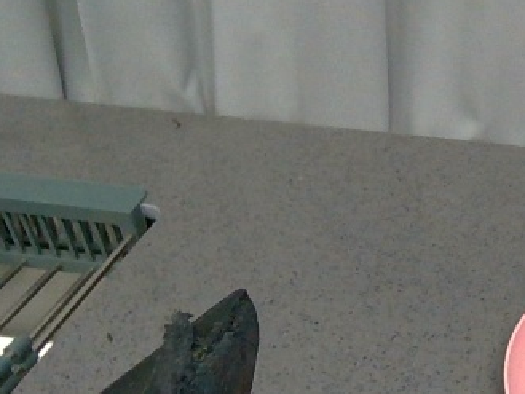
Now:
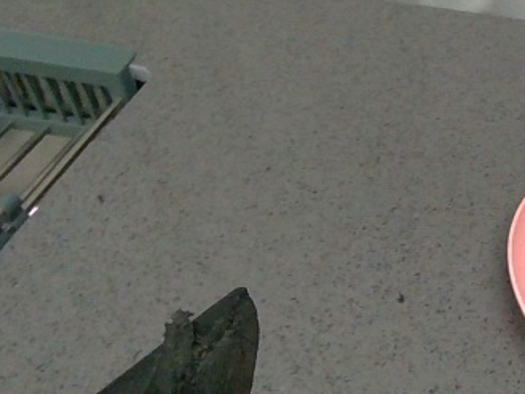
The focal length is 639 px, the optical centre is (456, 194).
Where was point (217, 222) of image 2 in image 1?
hidden
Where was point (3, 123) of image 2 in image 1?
[17, 262]
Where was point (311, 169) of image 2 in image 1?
[313, 301]
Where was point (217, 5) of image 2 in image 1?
[224, 143]
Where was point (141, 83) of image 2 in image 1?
[151, 221]
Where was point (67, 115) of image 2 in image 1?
[79, 252]
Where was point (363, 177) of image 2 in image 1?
[362, 307]
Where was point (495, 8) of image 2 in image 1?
[485, 136]
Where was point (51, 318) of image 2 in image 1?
out of view
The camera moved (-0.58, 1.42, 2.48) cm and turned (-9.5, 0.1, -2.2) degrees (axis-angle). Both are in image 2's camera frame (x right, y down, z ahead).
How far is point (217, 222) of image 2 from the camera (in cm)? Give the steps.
Match in image 1: hidden, so can't triangulate
Depth by eye ≈ 44.0 cm
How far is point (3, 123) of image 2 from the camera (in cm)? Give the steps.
Match in image 1: (17, 262)
Lens distortion: too large to triangulate
Depth by eye ≈ 61.2 cm
